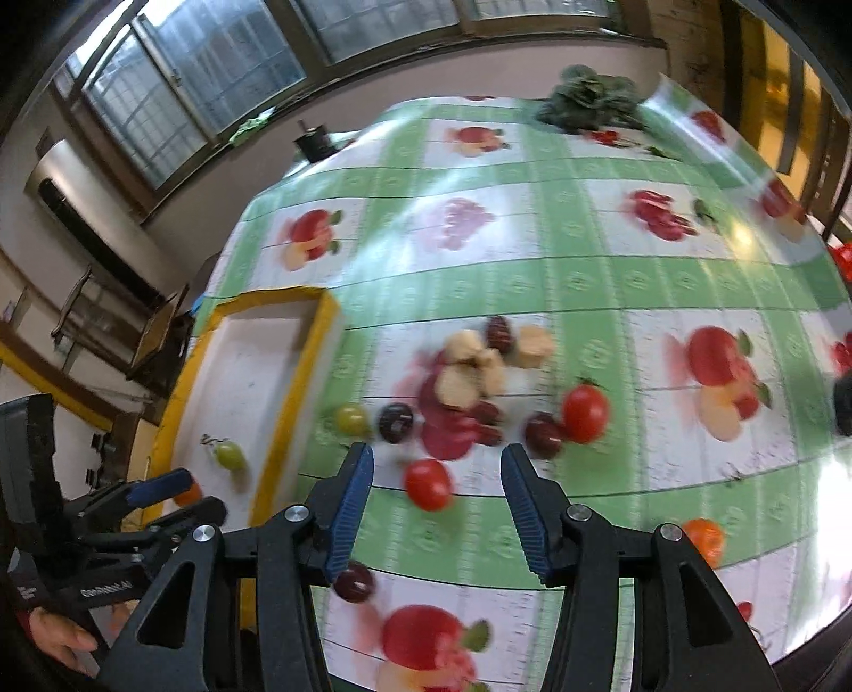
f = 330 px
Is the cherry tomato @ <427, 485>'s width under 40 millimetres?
yes
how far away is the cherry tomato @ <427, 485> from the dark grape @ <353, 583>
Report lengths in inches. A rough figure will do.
3 inches
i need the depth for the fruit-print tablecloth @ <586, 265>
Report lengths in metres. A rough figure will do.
0.25 metres
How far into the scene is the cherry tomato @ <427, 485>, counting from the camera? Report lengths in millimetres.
181 millimetres
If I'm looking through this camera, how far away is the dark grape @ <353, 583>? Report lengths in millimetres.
165 millimetres
